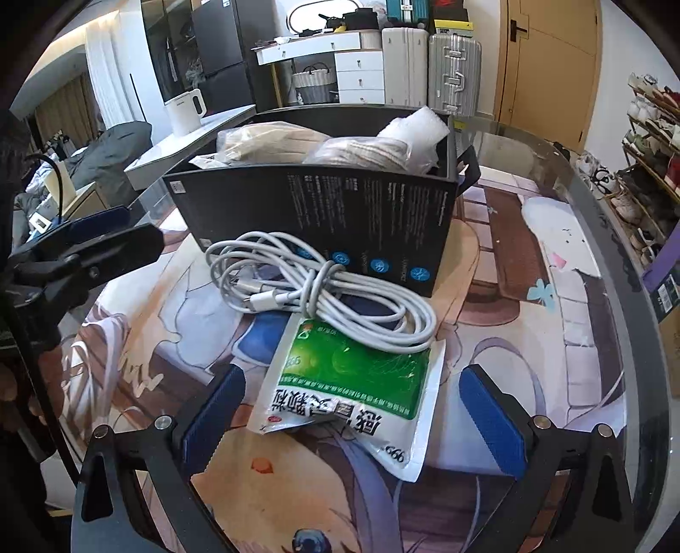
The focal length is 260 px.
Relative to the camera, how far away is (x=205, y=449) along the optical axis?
0.211 feet

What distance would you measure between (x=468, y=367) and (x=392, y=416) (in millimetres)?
38

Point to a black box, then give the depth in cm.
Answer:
(322, 212), 11.7 cm

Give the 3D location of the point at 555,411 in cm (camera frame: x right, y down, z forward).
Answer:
(10.6, 6.1, 9.5)

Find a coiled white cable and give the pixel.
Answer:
(319, 293)

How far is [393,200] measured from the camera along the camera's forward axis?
0.330 ft

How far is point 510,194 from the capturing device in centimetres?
20.8

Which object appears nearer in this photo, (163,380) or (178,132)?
(163,380)

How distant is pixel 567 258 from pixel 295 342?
210 mm

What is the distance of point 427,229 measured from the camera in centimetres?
10.7

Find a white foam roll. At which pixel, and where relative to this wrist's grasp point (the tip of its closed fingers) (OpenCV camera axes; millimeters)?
(414, 123), offset (32, -128, -14)

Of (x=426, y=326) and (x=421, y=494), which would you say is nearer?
(x=421, y=494)

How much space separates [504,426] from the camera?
0.221 feet

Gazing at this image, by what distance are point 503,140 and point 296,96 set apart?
6.859ft

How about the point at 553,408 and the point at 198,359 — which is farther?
the point at 198,359

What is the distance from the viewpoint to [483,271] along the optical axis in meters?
0.152

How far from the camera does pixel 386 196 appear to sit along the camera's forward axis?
100 mm

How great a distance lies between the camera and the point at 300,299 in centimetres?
11.8

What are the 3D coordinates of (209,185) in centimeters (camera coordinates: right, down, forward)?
(-8.1, -6.2, 12.2)

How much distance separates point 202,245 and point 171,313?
58 millimetres
